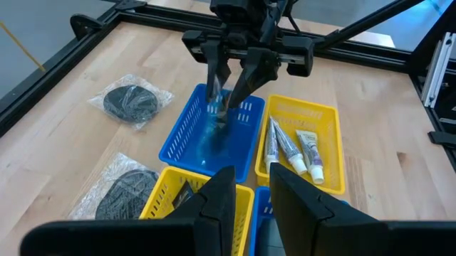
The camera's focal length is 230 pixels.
Pushing the yellow tray at (300, 114) leftward: does that bring it nearer the image centre?
Answer:
yes
Is the yellow tray at (300, 114) neither right of the centre nor in the exact middle of the photo?
Answer:
no
